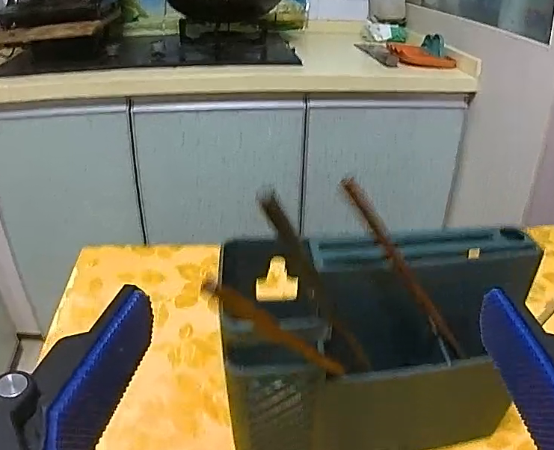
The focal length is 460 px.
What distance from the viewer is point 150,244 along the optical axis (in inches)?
41.93

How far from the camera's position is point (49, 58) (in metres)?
0.99

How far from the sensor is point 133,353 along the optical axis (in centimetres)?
10.9

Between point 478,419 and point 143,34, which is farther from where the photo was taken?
point 143,34

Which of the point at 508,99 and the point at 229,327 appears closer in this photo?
the point at 229,327

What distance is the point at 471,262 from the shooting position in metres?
0.27

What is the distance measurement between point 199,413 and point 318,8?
1.31 m

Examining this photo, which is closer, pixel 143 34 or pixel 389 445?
pixel 389 445

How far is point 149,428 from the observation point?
13.42 inches

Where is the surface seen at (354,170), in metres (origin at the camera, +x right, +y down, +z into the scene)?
(0.176, -0.122, 1.030)

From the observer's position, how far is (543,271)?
0.51 m

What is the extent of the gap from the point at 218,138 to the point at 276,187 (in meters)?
0.17

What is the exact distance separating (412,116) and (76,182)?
76.3cm

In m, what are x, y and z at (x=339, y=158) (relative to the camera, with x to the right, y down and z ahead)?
(0.139, -0.147, 1.006)

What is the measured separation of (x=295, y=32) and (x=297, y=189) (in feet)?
1.94

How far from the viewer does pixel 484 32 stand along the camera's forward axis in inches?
34.95

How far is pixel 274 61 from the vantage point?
0.97m
